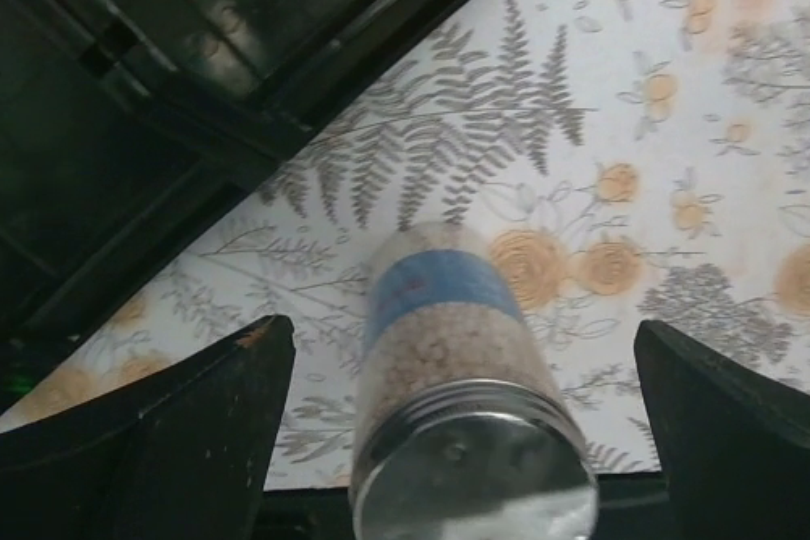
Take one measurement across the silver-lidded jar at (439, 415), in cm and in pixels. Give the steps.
True span ~ 5.4 cm
Opposite edges: (358, 409), (577, 427)
Apparent span = sqrt((577 - 358)**2 + (427 - 409)**2) = 220 px
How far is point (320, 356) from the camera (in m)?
0.289
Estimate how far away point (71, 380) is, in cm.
27.8
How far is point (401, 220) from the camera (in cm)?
27.4
